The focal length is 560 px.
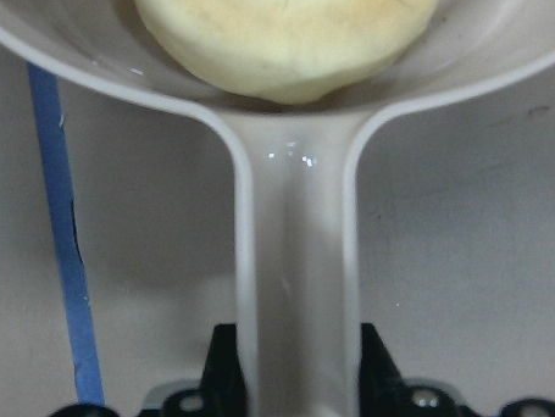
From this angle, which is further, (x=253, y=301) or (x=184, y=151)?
(x=184, y=151)

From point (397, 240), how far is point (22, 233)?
149 millimetres

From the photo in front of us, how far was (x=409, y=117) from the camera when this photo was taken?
23.4 centimetres

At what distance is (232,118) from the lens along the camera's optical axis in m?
0.148

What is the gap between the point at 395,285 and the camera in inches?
9.27

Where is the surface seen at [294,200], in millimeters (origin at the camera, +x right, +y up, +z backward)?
(4, 2, -148)

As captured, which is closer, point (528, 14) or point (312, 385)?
point (312, 385)

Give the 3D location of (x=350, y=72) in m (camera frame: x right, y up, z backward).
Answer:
(0.022, 0.040, -0.172)

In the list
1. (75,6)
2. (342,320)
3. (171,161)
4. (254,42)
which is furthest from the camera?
(171,161)

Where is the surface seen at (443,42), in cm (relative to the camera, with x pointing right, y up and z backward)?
(5.5, 5.5, -19.4)

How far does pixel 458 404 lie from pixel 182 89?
13.0 centimetres

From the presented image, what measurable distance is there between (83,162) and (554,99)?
0.194 m

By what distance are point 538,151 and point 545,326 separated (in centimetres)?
7.5

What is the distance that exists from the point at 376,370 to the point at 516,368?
0.147 meters

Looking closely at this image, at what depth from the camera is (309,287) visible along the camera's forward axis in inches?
5.66

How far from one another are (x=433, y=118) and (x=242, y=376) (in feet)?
0.488

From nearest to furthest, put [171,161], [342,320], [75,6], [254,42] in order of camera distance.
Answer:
[342,320], [254,42], [75,6], [171,161]

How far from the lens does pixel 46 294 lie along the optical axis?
0.214 metres

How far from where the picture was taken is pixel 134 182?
0.218 metres

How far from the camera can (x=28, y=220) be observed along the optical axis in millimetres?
212

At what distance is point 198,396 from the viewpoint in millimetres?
107

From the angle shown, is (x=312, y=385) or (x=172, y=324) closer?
(x=312, y=385)

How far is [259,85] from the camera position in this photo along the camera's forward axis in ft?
0.566
